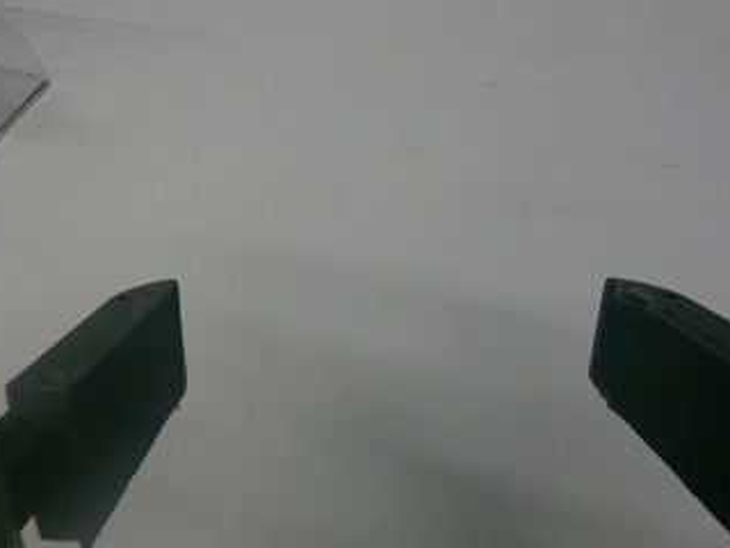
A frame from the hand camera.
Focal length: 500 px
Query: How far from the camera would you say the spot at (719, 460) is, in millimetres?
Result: 71
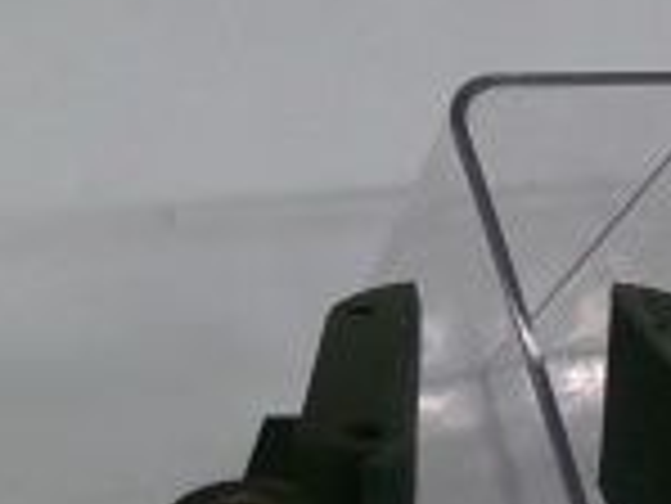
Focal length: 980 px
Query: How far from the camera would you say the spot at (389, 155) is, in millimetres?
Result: 243
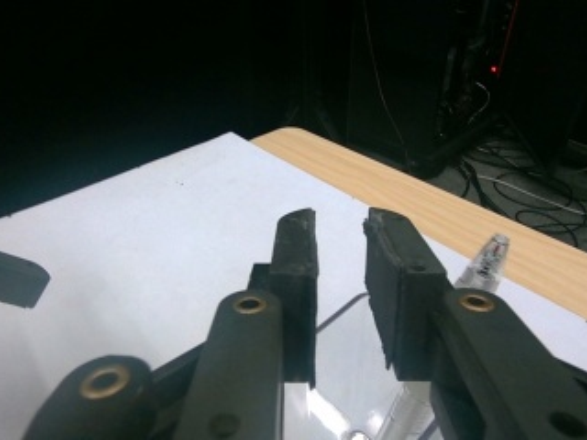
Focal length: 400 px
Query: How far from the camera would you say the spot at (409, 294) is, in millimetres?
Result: 73
